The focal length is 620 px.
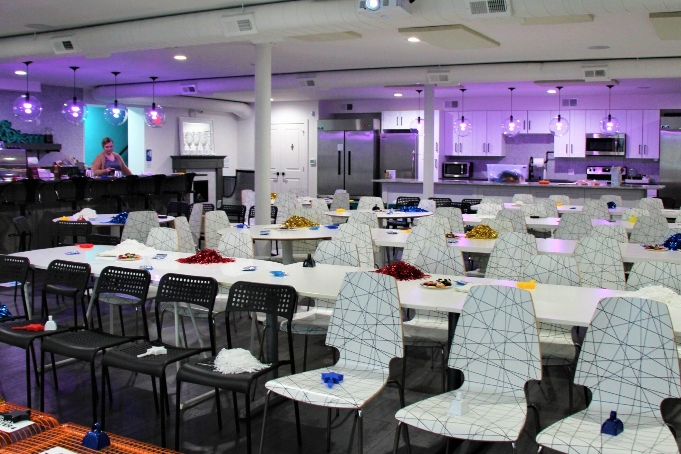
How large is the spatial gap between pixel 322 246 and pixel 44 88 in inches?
449

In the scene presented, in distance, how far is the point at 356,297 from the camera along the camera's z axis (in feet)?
11.4

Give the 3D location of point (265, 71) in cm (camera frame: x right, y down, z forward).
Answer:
(-98, -203, 809)

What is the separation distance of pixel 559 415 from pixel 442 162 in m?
11.5

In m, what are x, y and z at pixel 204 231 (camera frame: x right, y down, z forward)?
(-1.75, 0.05, 8.08)

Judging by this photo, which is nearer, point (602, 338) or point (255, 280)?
point (602, 338)

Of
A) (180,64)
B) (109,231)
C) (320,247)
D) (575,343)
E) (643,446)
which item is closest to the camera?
(643,446)

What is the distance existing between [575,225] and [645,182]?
7.47m

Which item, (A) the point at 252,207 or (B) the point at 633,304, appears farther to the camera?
(A) the point at 252,207

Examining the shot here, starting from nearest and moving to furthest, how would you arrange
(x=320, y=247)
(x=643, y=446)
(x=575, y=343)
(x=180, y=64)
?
(x=643, y=446)
(x=575, y=343)
(x=320, y=247)
(x=180, y=64)

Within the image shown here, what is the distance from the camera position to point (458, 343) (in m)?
3.18

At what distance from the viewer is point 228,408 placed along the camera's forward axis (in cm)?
407

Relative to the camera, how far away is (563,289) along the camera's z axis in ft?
12.3

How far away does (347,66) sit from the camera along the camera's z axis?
10667 mm

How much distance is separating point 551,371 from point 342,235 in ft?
6.84

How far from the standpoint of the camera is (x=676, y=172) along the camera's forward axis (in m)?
12.9

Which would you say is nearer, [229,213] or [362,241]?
[362,241]

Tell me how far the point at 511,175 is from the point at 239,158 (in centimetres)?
801

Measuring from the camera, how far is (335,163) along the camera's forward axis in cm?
1525

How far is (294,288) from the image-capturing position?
363 cm

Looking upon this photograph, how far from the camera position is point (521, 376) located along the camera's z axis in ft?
9.85

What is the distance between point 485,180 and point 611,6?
32.5ft

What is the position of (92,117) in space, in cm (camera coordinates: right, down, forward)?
(-687, -303, 1739)
